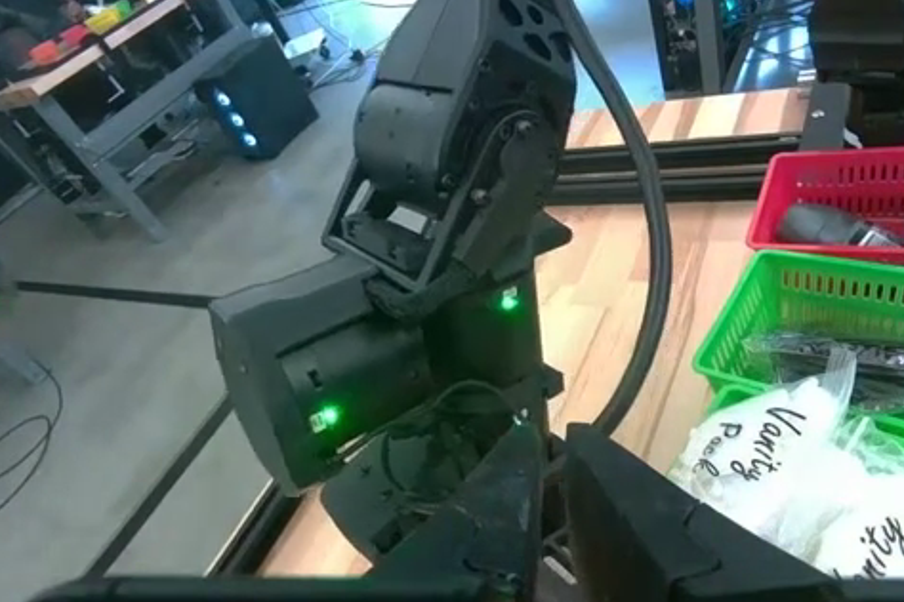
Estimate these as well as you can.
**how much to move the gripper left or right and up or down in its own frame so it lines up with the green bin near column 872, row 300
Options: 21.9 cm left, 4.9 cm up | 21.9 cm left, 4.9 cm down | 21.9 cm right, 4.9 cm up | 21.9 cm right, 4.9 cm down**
21.9 cm right, 4.9 cm down

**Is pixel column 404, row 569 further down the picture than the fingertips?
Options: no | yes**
yes

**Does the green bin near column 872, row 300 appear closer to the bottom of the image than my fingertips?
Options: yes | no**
no

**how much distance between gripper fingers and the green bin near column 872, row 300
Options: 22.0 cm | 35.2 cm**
35.2 cm

